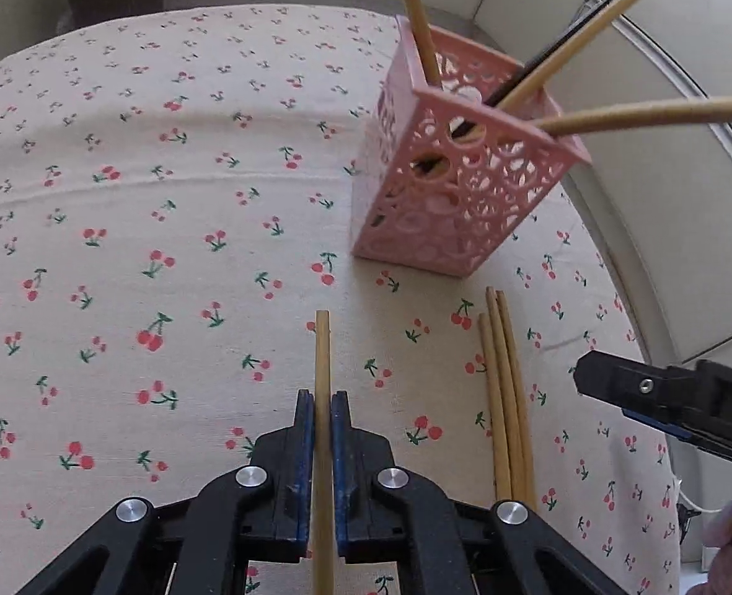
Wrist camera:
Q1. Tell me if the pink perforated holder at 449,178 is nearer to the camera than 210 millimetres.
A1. Yes.

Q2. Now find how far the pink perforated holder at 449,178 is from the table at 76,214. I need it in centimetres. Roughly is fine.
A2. 19 centimetres or so.

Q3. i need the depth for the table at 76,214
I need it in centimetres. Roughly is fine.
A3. 16 centimetres.

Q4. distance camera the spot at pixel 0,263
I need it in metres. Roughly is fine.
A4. 0.13 metres from the camera.

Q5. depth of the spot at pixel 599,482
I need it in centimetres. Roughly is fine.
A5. It's 18 centimetres away.

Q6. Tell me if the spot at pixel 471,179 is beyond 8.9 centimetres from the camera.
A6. Yes.

